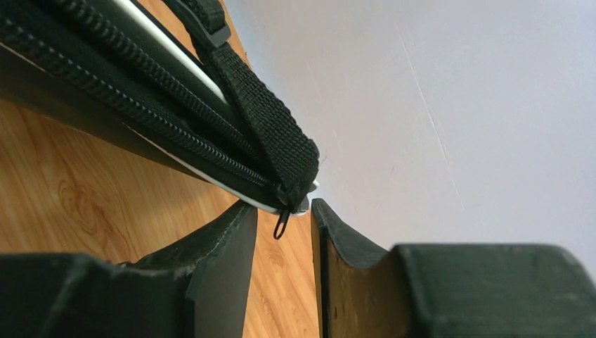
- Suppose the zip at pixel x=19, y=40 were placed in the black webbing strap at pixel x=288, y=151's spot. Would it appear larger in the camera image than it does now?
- no
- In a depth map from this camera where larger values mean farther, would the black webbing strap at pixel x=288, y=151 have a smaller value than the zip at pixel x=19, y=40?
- no
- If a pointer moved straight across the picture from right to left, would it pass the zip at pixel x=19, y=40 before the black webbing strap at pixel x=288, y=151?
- no
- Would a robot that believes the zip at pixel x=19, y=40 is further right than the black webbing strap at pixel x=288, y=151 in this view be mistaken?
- yes
